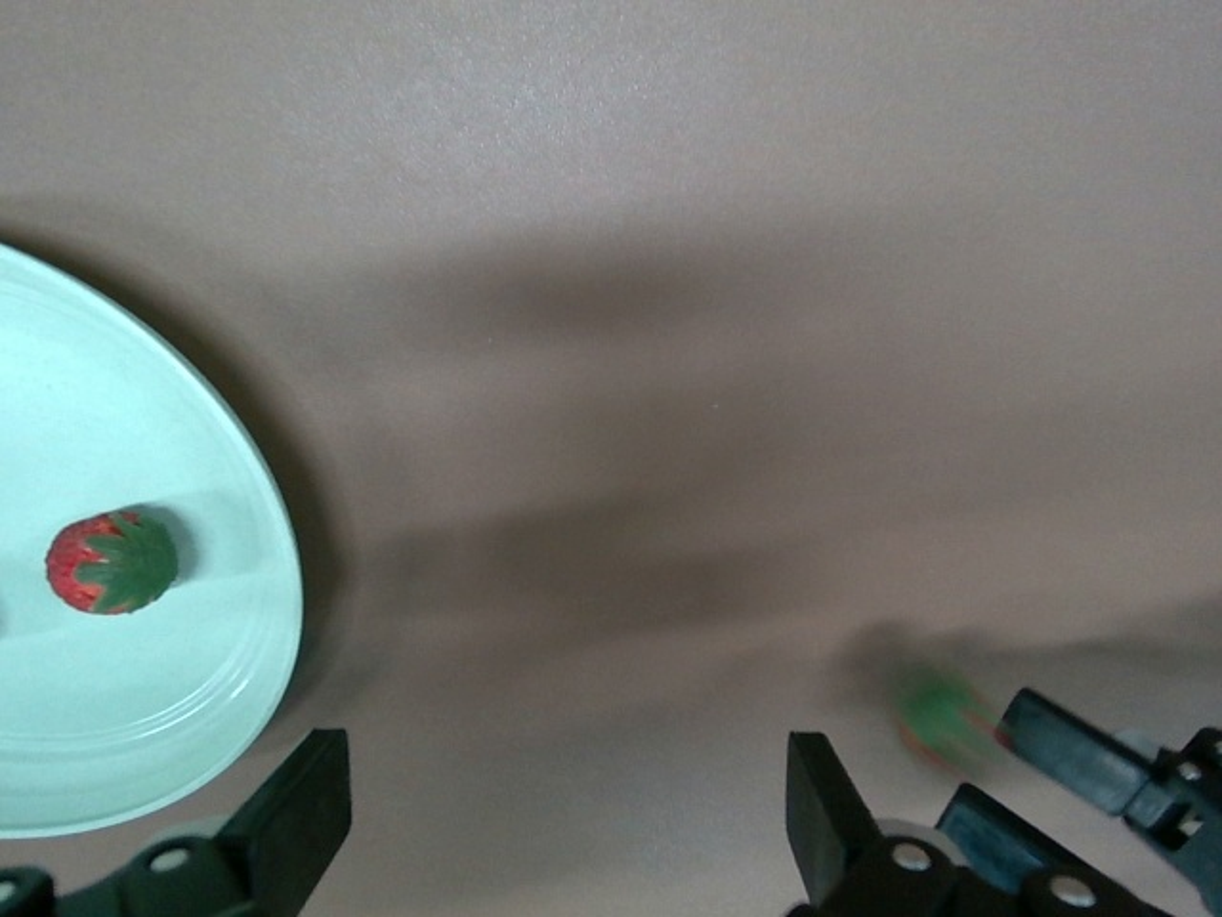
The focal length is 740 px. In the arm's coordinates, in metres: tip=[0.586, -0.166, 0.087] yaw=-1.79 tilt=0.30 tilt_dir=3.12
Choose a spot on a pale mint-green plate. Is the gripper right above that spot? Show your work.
Pale mint-green plate: pixel (125, 707)
Spot straight below the gripper: (568, 548)
Gap right in the picture ~ -0.154 m
Gap up in the picture ~ -0.049 m
Picture right, in the arm's axes = (cos(yaw), sin(yaw)) = (cos(-1.79), sin(-1.79)) = (-0.217, -0.976)
Picture up, in the arm's axes = (-sin(yaw), cos(yaw)) = (0.976, -0.217)
Move = gap right * picture right + gap up * picture up = -0.154 * (-0.217, -0.976) + (-0.049) * (0.976, -0.217) = (-0.014, 0.161) m
Target = tip + move = (0.586, -0.166) + (-0.014, 0.161) = (0.572, -0.005) m
Length of the move = sqrt((-0.014)**2 + 0.161**2) = 0.162 m
Lined up (within 0.02 m)? 0.162 >= 0.02, so no
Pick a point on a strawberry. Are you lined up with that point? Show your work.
Strawberry: pixel (111, 562)
Spot straight below the gripper: (568, 548)
Gap right in the picture ~ -0.129 m
Gap up in the picture ~ 0.018 m
Picture right, in the arm's axes = (cos(yaw), sin(yaw)) = (cos(-1.79), sin(-1.79)) = (-0.217, -0.976)
Picture up, in the arm's axes = (-sin(yaw), cos(yaw)) = (0.976, -0.217)
Move = gap right * picture right + gap up * picture up = -0.129 * (-0.217, -0.976) + 0.018 * (0.976, -0.217) = (0.046, 0.122) m
Target = tip + move = (0.586, -0.166) + (0.046, 0.122) = (0.632, -0.044) m
Length of the move = sqrt(0.046**2 + 0.122**2) = 0.130 m
Lined up (within 0.02 m)? 0.130 >= 0.02, so no
